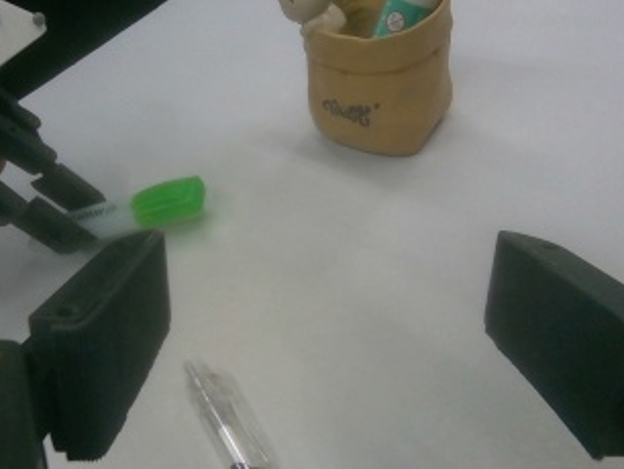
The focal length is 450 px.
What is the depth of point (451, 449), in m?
0.159
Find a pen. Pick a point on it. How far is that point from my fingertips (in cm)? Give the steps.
Where the fingertips would meet: pixel (322, 250), depth ≈ 11.2 cm
Pen: pixel (213, 396), depth ≈ 19.7 cm
Forward = object depth - fingertip depth = 19.7 - 11.2 = 8.5 cm
Right of the fingertips ≈ -4.2 cm
Down from the fingertips ≈ 7.0 cm
Total distance = sqrt(forward^2 + right^2 + down^2) = sqrt(8.5^2 + (-4.2)^2 + 7.0^2) = 11.8 cm
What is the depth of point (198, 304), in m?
0.233
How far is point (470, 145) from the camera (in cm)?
25.3
